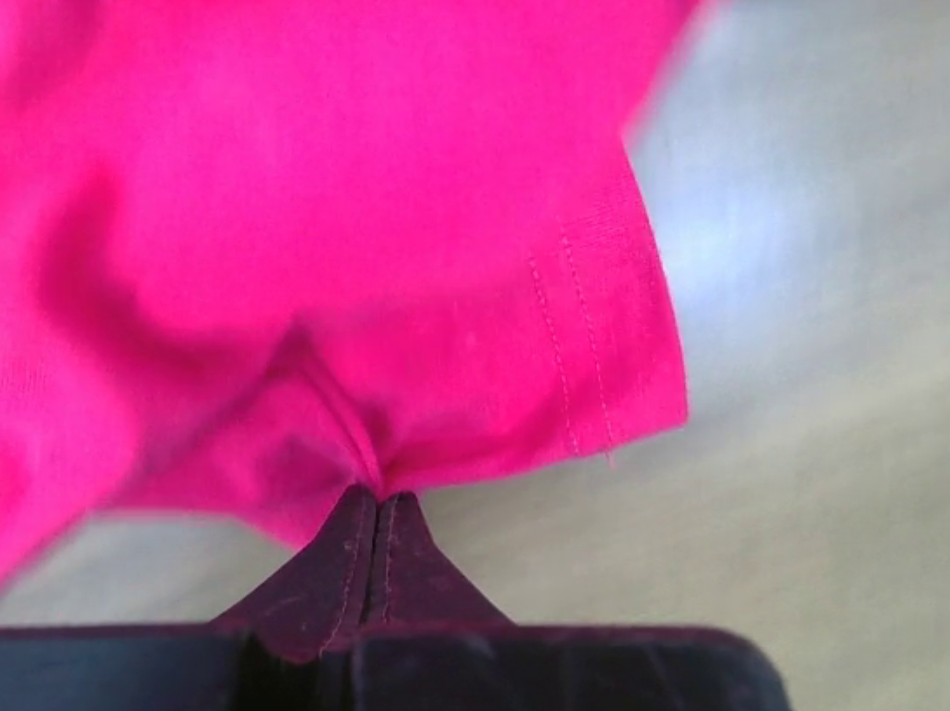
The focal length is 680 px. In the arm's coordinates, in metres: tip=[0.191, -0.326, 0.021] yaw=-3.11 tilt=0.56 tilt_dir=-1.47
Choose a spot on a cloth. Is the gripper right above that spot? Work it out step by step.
Cloth: at (240, 259)
Going straight down, the gripper lands at: (386, 487)
Error right in the picture ≈ -0.027 m
Error up in the picture ≈ 0.052 m
Picture right, in the arm's axes = (cos(yaw), sin(yaw)) = (cos(-3.11), sin(-3.11)) = (-1.000, -0.032)
Picture up, in the arm's axes = (-sin(yaw), cos(yaw)) = (0.032, -1.000)
Move = error right × picture right + error up × picture up = -0.027 × (-1.000, -0.032) + 0.052 × (0.032, -1.000) = (0.029, -0.051) m
Target = tip + move = (0.191, -0.326) + (0.029, -0.051) = (0.220, -0.377) m
Distance to move = √(0.029² + (-0.051)²) = 0.059 m
Lined up (within 0.02 m)? 0.059 ≥ 0.02, so no
